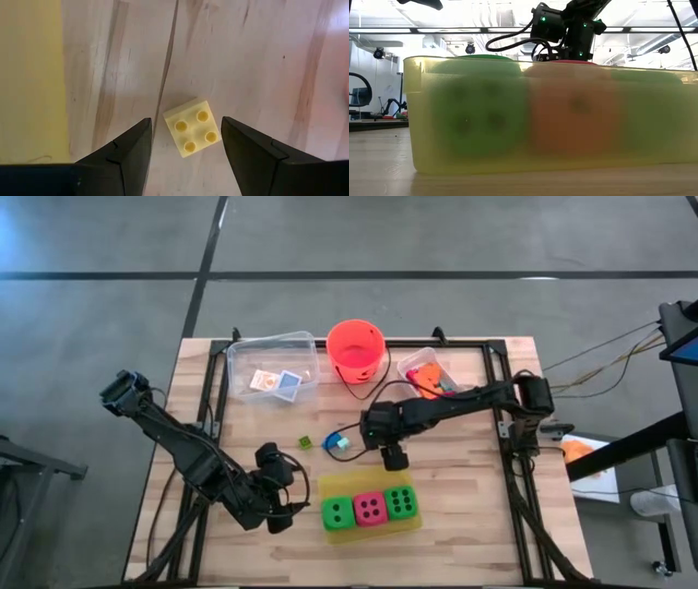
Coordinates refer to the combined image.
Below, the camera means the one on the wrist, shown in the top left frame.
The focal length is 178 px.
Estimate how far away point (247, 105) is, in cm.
15.0
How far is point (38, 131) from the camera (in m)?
0.13
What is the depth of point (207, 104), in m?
0.12
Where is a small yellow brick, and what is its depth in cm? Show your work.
Pixel: (191, 126)
Opposite edges: (172, 136), (214, 117)
Size in pixels = √((214 - 172)² + (136 - 117)²) = 46 px
Physical size ≈ 3.2 cm
Distance = focal length · physical size / size in pixels = 178 · 3.2 / 46 = 12.4 cm
